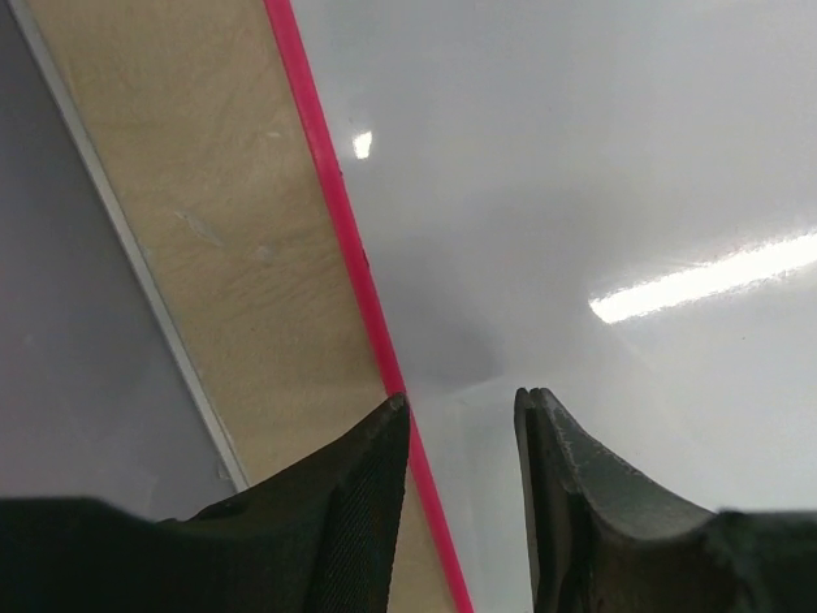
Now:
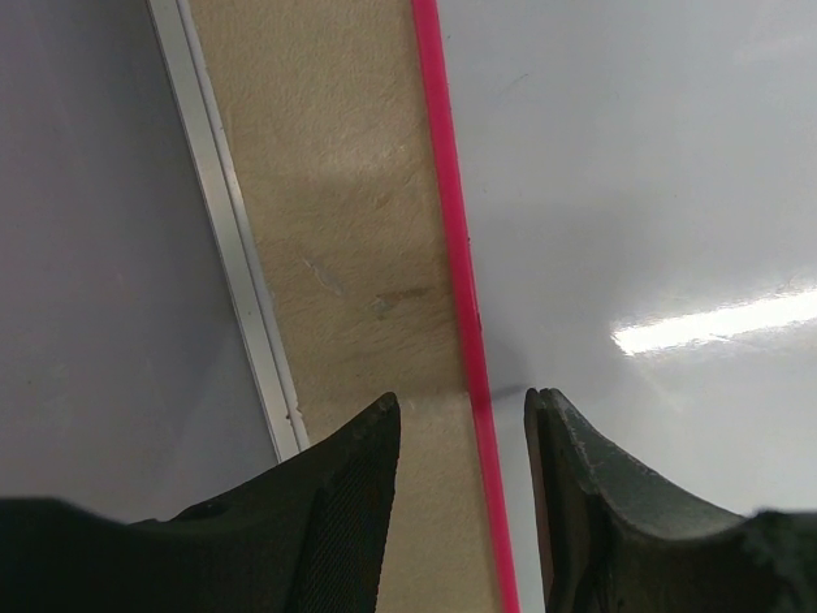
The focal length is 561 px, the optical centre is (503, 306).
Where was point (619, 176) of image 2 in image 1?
[492, 93]
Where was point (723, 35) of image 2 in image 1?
out of view
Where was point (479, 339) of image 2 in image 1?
[372, 279]
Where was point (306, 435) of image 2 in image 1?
[209, 397]
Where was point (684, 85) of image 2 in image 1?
out of view
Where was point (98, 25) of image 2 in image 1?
out of view
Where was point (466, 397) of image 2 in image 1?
[368, 341]
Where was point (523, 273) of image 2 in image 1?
[407, 206]
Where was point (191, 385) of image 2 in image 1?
[80, 356]
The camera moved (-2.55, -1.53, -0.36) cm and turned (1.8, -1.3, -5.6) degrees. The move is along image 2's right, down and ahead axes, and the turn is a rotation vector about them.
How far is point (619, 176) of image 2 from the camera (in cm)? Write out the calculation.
Same point in image 1: (492, 93)
Lens distortion: small
With the camera's turn undone = (492, 93) rotated by (-1.8, 1.3, 5.6) degrees = (525, 113)
Disparity in x = 525 - 619 = -94 px
Pixels from centre = 525 - 503 = 22 px
Depth = (focal length × move right - pixels from centre × move ahead) / disparity = (561 × (-2.55) - 22 × (-0.36)) / (-94) = (-1430.55 - (-7.92)) / (-94) = -1422.63 / (-94) = 15.1 cm
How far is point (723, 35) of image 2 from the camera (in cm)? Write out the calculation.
Same point in image 1: out of view, so can't triangulate
Estimated depth ≈ 13.9 cm
